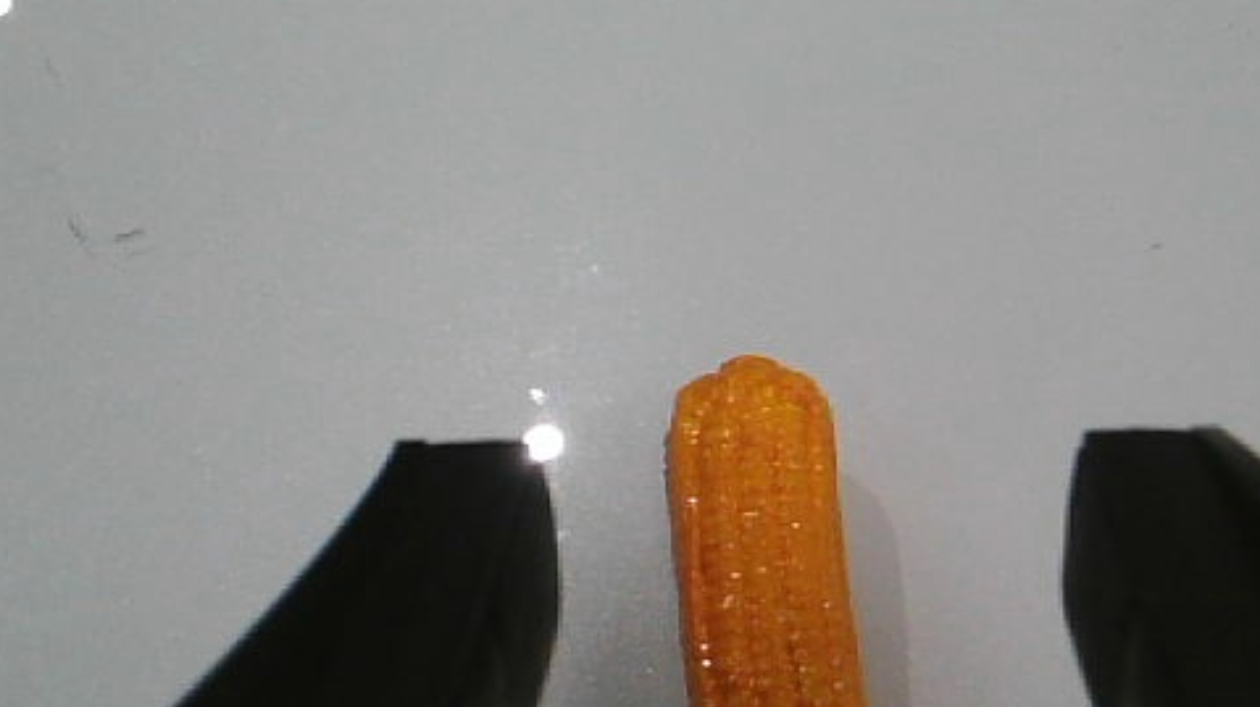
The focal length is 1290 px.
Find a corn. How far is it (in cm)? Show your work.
Pixel: (769, 608)
Edges: (680, 614), (850, 593)
Span in the image = √((850 − 680)² + (614 − 593)²) = 171 px
Physical span ≈ 4.1 cm
Depth = focal length × physical span / span in the image = 1290 × 4.1 / 171 = 30.9 cm
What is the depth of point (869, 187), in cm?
43.4
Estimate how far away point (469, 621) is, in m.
0.089
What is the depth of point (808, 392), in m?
0.346
